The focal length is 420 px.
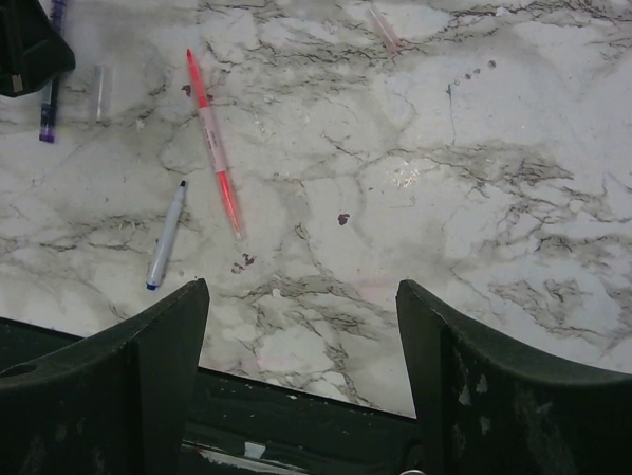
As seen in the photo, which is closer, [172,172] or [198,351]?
[198,351]

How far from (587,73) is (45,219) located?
1.392 ft

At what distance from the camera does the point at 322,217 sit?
1.029 ft

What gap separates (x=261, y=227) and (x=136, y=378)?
0.752 ft

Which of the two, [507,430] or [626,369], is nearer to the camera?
[507,430]

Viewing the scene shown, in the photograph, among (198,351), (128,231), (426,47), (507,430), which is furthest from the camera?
(128,231)

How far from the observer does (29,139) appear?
0.322m

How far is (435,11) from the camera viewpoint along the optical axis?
29.7 centimetres

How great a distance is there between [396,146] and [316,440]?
23.8cm

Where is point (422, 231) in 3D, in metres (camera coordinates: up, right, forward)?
(0.005, 0.079, 0.310)

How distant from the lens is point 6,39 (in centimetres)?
23.1

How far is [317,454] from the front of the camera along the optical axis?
329 millimetres

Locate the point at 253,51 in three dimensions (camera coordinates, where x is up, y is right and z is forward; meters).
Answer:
(0.138, -0.047, 0.307)

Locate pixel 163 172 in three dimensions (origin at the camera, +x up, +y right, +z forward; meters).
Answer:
(0.050, -0.117, 0.318)

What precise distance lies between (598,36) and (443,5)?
113 mm

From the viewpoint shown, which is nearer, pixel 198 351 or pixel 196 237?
pixel 198 351

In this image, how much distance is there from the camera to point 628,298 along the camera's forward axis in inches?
12.04

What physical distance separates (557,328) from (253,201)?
250mm

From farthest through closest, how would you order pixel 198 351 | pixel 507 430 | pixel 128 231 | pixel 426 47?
pixel 128 231, pixel 426 47, pixel 198 351, pixel 507 430

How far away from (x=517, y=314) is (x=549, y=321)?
0.024 meters

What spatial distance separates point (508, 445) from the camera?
0.062 meters

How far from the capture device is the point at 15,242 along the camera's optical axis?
329 millimetres

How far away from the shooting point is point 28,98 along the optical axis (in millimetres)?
319
